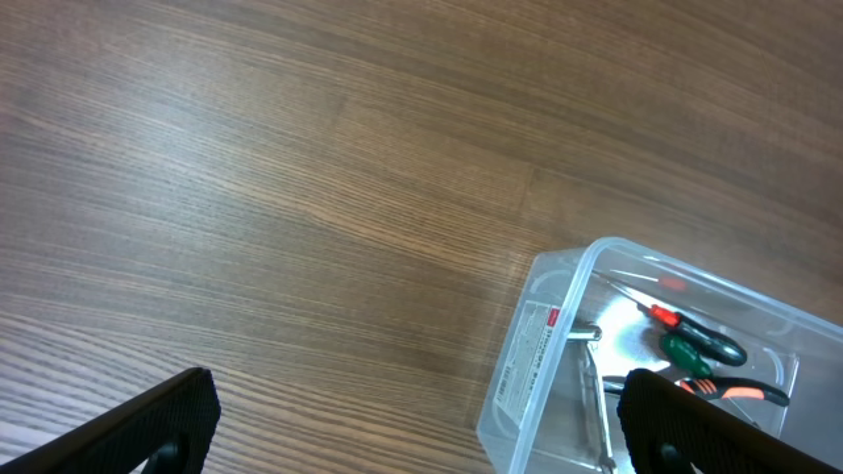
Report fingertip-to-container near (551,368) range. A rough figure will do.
18 cm

